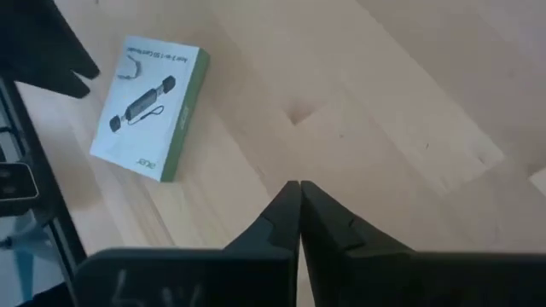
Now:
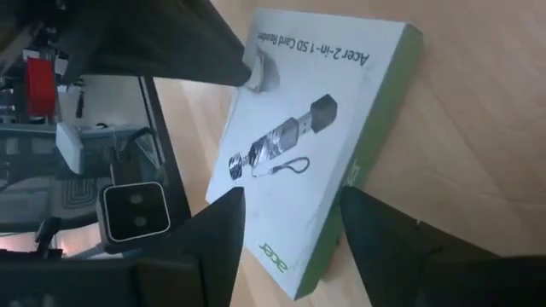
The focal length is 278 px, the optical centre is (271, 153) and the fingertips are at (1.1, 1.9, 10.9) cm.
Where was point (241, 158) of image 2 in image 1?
[119, 118]
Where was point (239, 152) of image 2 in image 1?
[117, 115]
